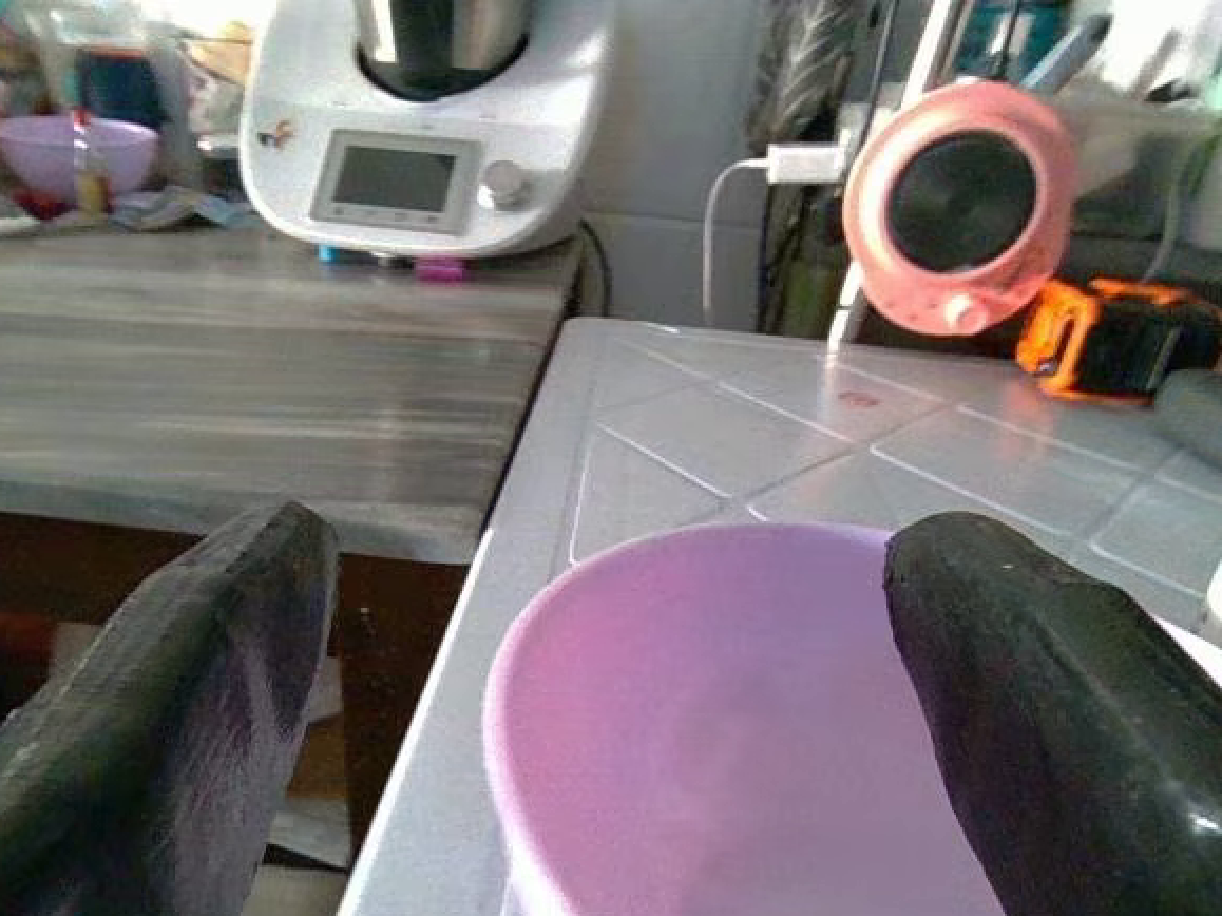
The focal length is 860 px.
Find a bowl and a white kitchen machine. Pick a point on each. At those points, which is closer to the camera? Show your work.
Bowl: pixel (32, 142), depth ≈ 76.8 cm
White kitchen machine: pixel (416, 127), depth ≈ 67.5 cm
Comparison: 67.5 < 76.8
Answer: white kitchen machine
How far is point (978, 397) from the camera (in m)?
0.512
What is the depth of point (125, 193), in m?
0.799
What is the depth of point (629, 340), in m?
0.575
